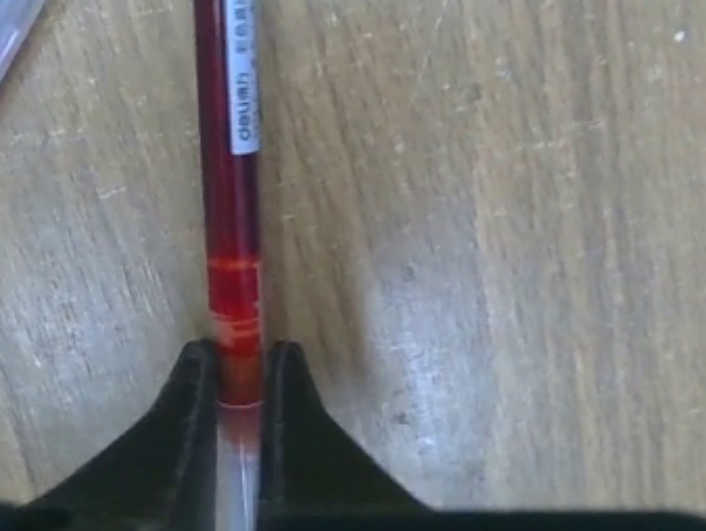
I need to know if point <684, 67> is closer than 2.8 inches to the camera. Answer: no
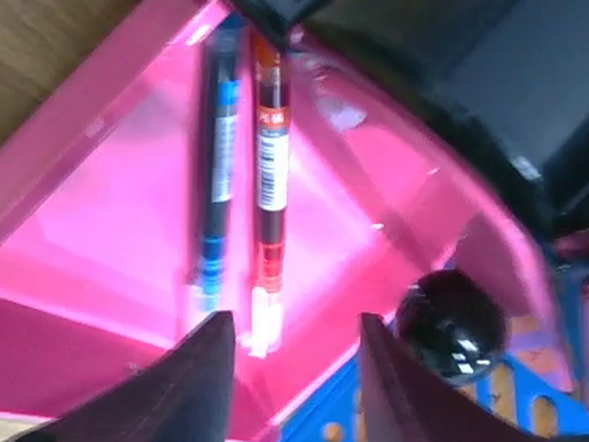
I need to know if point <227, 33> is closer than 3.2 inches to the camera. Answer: no
